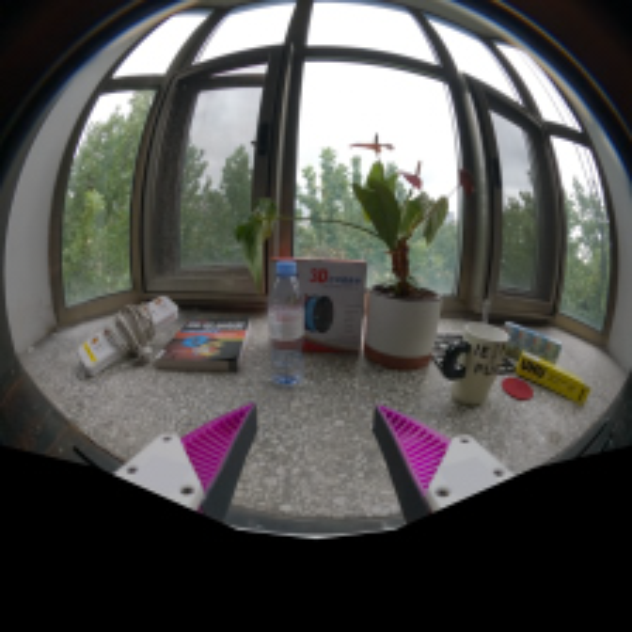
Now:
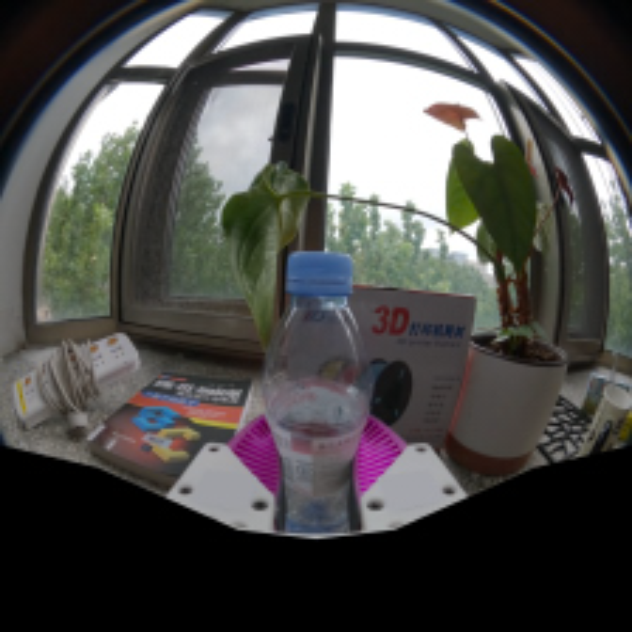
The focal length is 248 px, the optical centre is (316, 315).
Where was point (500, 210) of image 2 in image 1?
[380, 216]
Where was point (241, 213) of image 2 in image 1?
[244, 230]
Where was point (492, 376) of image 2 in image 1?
[376, 305]
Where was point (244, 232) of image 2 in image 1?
[246, 239]
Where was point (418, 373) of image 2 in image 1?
[336, 303]
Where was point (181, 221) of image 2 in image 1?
[188, 212]
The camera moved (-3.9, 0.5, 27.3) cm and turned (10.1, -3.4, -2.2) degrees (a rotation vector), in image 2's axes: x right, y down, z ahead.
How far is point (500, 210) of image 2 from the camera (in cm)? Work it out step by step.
Match in image 1: (380, 216)
Lens distortion: too large to triangulate
Depth ≈ 18.7 cm
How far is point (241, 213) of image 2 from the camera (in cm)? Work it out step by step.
Match in image 1: (244, 230)
Lens distortion: too large to triangulate
Depth ≈ 20.3 cm
